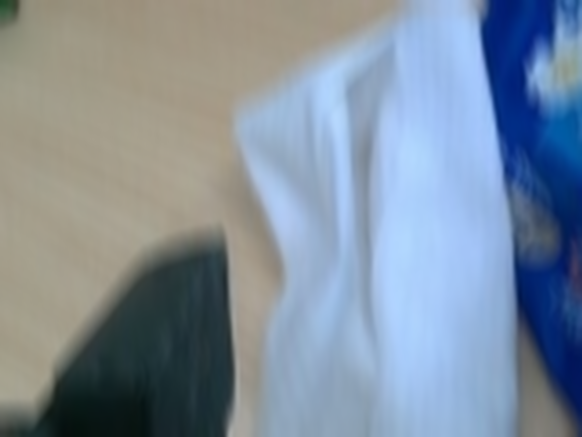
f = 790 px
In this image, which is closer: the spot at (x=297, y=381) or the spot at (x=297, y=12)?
spot at (x=297, y=381)
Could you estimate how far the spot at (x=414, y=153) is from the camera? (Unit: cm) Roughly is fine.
18
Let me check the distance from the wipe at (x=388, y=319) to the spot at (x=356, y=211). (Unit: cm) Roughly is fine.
3
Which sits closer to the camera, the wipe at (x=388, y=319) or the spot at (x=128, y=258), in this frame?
wipe at (x=388, y=319)
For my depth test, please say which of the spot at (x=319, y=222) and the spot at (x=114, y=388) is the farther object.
spot at (x=319, y=222)
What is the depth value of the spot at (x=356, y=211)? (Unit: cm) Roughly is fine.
18
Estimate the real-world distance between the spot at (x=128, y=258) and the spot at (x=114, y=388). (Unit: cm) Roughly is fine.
14
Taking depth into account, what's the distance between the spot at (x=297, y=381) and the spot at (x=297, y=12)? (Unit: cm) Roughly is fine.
17
